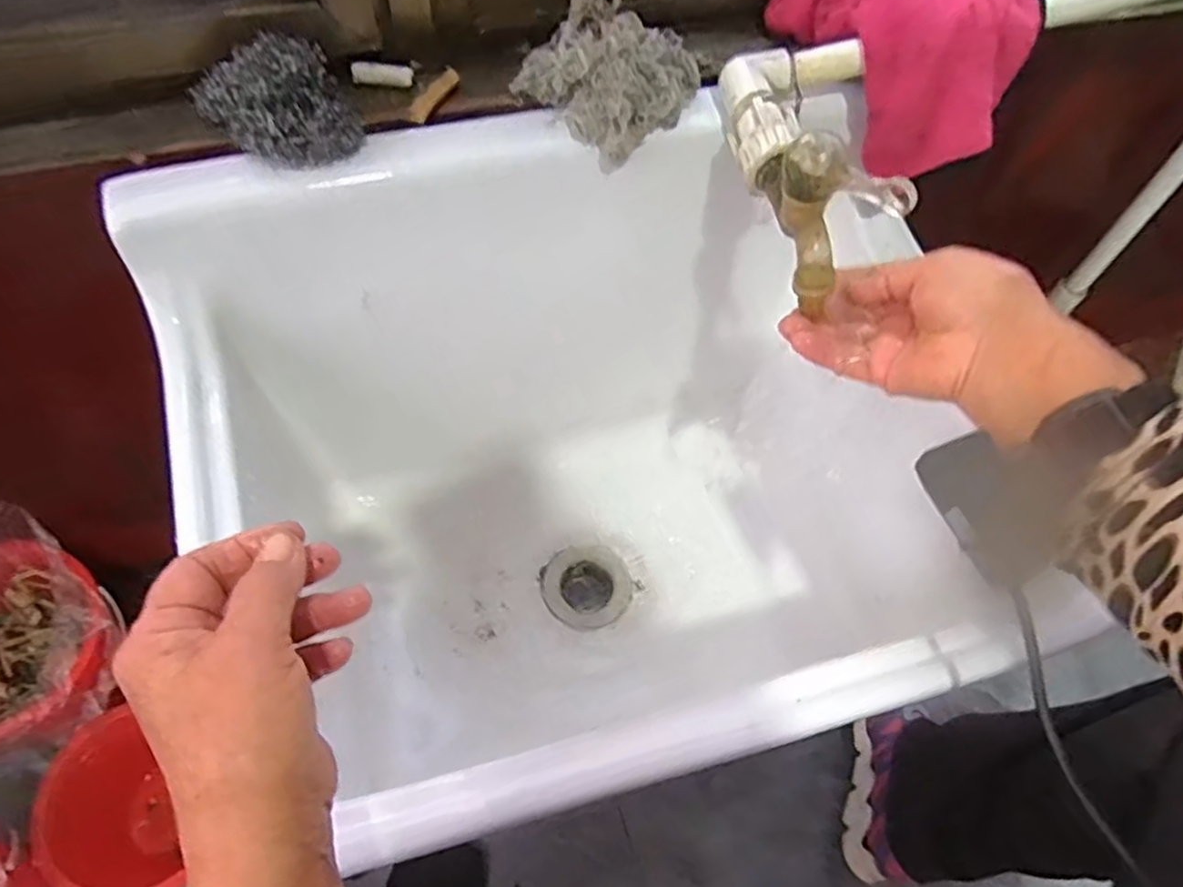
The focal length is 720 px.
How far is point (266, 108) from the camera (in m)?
0.39
